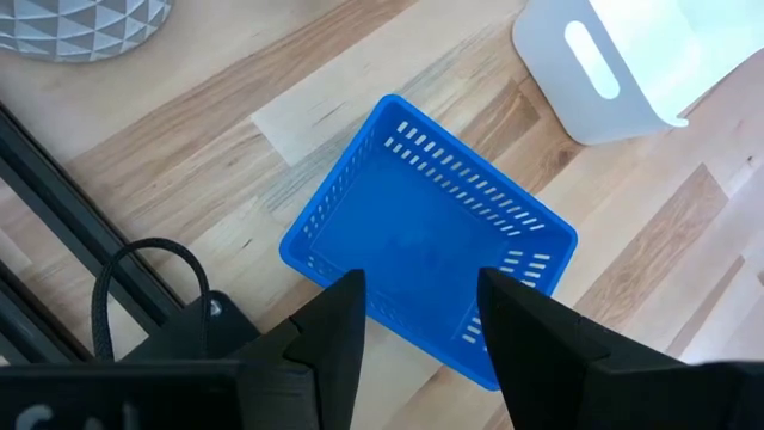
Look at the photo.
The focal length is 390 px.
Question: How distant is the blue basket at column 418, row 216 from the gripper fingertips in meters? Return JSON.
Answer: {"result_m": 0.171}

